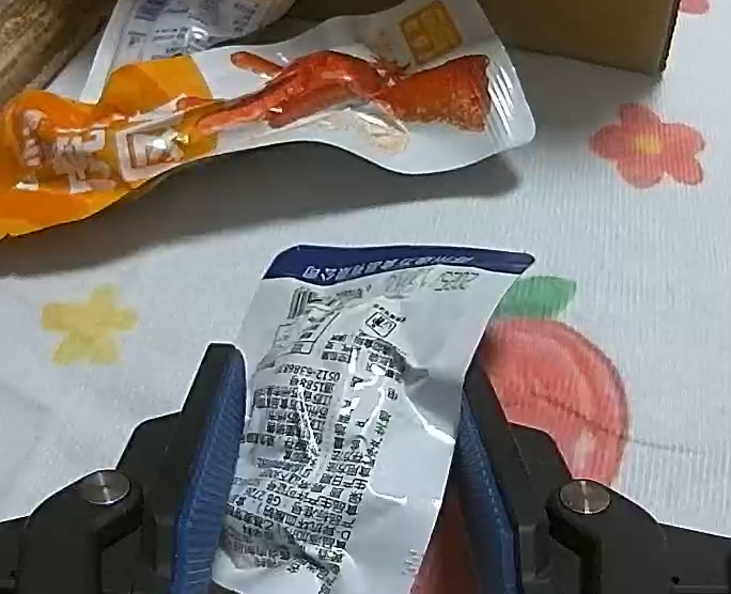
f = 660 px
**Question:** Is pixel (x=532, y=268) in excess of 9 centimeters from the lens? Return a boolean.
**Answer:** True

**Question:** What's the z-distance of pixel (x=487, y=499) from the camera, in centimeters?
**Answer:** The depth is 8.6 centimeters.

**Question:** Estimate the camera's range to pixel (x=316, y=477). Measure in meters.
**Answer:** It's roughly 0.105 meters from the lens.

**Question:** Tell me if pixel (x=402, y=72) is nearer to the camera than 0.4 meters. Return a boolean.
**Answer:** True

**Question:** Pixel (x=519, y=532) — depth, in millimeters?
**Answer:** The depth is 77 millimeters.

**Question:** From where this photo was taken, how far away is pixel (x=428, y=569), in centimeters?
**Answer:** Estimated at 11.5 centimeters.

